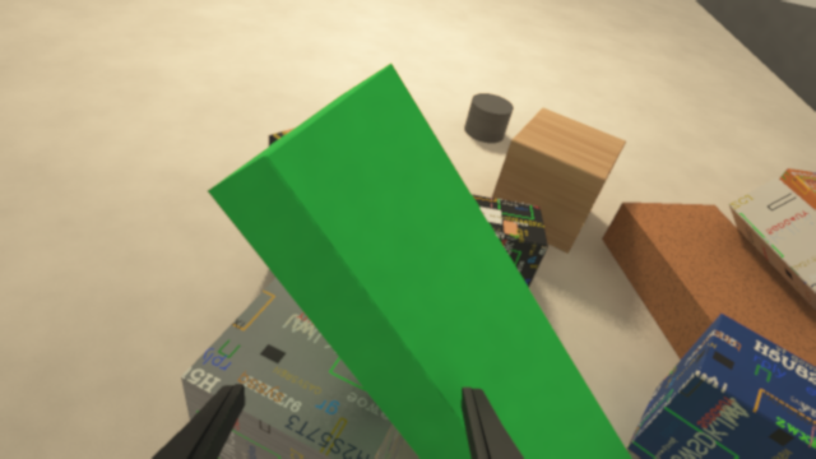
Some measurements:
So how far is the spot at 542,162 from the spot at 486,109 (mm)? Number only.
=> 121
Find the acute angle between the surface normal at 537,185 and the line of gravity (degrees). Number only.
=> 90
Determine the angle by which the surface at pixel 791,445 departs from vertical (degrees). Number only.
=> 0
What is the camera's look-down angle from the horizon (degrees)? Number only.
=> 40
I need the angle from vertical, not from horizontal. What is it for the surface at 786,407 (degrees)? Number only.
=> 90
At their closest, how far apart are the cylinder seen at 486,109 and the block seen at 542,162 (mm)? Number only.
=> 49
